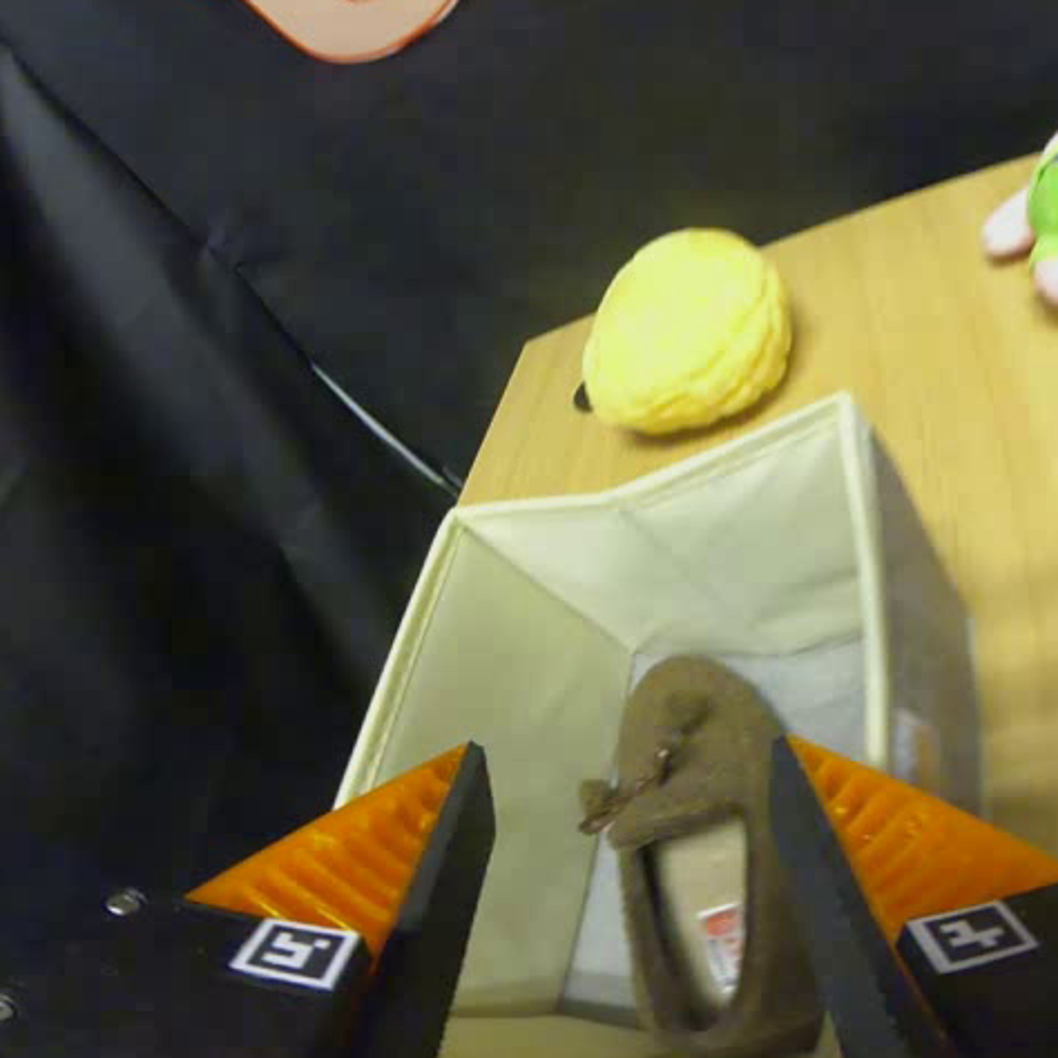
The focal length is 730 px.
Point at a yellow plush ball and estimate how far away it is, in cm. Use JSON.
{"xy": [684, 358], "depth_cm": 47.9}
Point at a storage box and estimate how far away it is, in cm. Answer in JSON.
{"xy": [753, 559], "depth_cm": 30.1}
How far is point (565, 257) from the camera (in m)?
0.82
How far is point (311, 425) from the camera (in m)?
0.93
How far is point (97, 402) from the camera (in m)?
0.70
